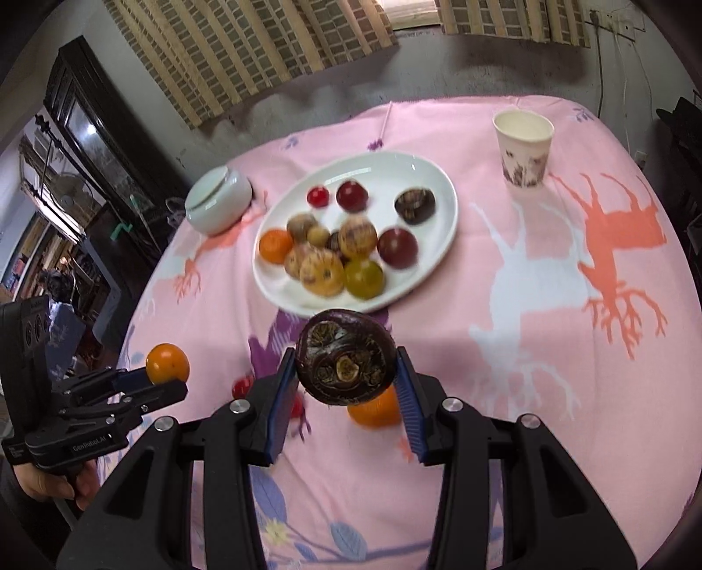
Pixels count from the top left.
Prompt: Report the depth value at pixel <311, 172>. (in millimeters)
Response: 382 millimeters

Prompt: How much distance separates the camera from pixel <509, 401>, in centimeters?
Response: 17.2 centimeters

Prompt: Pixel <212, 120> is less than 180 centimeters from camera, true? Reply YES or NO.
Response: YES

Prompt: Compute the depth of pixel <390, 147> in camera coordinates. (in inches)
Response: 14.9 inches

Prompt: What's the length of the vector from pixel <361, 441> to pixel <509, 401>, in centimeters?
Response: 12.8 centimeters

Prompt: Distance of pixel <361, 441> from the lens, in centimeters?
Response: 20.4 centimeters

